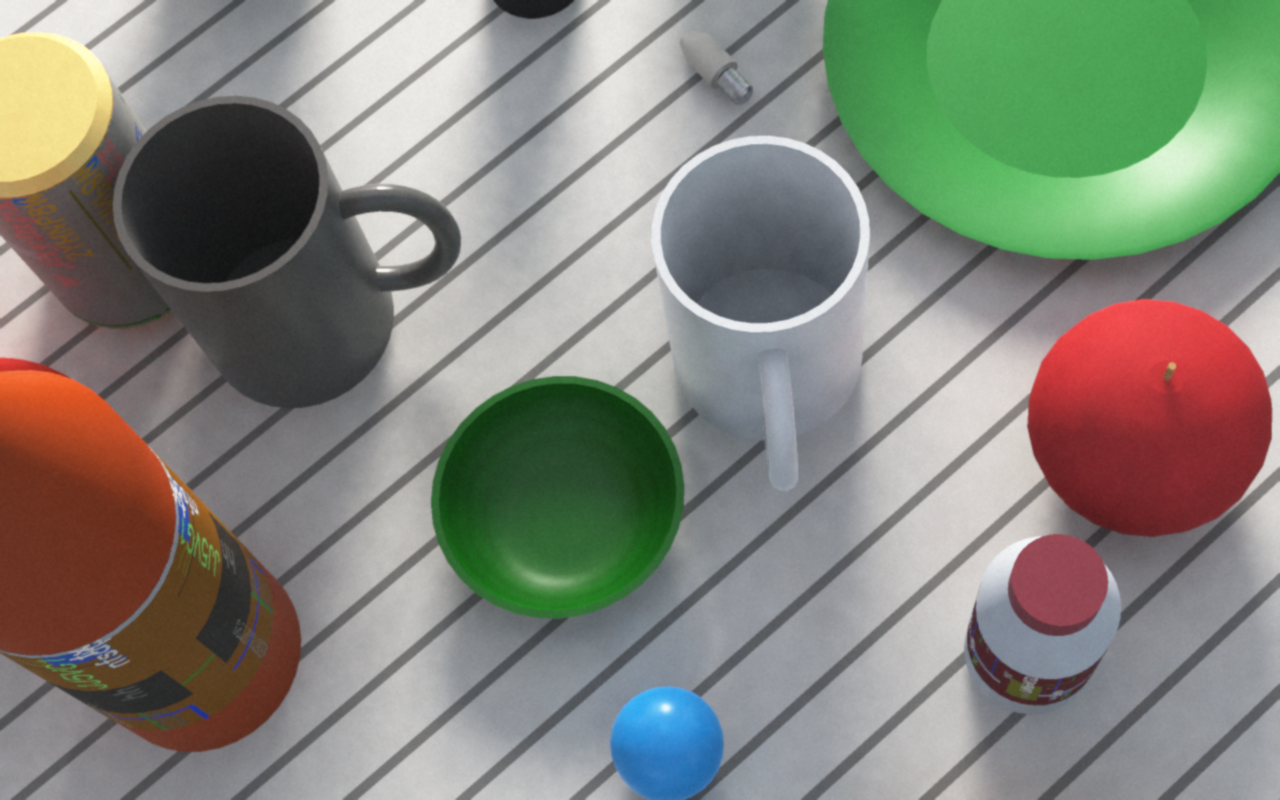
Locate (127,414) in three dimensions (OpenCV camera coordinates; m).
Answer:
(-0.202, 0.006, 0.750)

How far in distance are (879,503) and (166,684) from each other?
26.6 centimetres

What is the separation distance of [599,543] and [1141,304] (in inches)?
8.43

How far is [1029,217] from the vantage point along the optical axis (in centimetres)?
73.3

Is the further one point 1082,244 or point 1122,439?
point 1082,244

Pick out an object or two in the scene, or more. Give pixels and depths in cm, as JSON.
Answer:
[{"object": "plug", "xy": [715, 65], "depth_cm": 76.9}, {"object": "mug", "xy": [764, 266], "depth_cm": 74.3}]

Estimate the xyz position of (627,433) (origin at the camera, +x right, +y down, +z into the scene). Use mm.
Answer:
(-5, 13, 714)

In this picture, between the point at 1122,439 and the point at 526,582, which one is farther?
the point at 526,582

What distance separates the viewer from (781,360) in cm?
63.7

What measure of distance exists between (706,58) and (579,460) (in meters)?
0.176

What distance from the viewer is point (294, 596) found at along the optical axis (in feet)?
2.352

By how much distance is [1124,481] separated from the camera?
2.103 ft

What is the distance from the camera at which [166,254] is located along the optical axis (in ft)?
2.310

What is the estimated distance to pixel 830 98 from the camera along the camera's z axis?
77.4 centimetres

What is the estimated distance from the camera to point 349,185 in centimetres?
77.9

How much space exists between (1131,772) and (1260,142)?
249 millimetres

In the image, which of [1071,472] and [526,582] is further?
[526,582]

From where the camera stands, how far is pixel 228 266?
76.0cm
